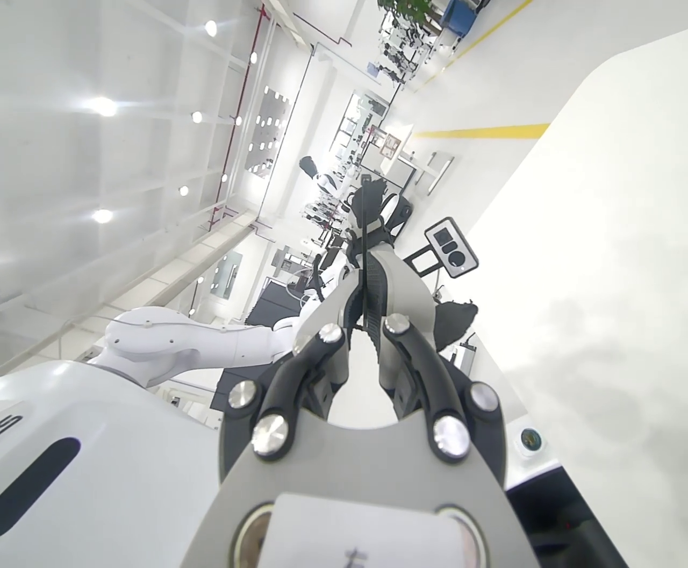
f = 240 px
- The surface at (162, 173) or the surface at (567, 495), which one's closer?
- The surface at (567, 495)
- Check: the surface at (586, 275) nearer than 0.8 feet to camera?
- No
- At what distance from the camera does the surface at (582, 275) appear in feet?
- About 1.2 feet
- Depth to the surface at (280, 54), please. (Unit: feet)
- About 21.9 feet
